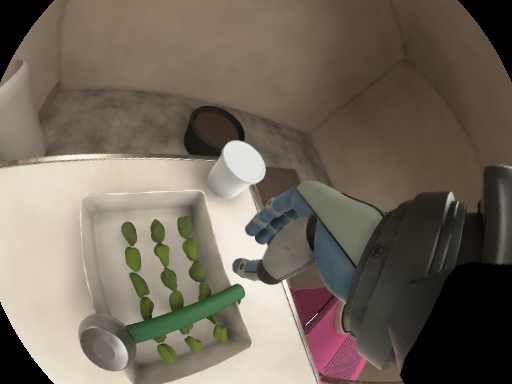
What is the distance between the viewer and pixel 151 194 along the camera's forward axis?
0.203 m

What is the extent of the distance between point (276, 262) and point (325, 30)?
2077 millimetres

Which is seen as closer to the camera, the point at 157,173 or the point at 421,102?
the point at 157,173

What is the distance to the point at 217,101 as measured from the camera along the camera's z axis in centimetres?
171.7

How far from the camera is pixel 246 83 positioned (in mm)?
1594

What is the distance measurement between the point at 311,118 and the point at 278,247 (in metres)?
2.948

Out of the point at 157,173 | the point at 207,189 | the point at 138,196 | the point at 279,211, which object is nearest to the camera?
the point at 279,211

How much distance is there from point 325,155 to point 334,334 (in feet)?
8.966

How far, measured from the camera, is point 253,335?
0.246 meters

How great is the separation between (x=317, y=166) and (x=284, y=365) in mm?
2688

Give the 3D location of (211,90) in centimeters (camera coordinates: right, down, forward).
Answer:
(-48.0, -109.4, 153.9)

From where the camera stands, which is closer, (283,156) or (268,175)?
(268,175)

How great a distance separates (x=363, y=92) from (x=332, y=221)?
3.135m

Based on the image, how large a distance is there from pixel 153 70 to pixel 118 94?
0.397 m

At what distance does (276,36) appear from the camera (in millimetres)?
1094

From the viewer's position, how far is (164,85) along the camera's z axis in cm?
124.4

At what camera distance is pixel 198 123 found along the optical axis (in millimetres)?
1153

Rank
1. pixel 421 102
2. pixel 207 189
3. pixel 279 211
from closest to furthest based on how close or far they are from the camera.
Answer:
pixel 279 211
pixel 207 189
pixel 421 102

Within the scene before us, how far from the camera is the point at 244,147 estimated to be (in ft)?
1.051

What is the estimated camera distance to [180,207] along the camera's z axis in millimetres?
282

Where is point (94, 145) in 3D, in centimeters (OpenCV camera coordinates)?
(-113.0, -32.5, 75.3)

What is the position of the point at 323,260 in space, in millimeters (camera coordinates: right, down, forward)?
(27, 27, 59)

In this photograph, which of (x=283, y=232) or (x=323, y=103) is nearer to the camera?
(x=283, y=232)
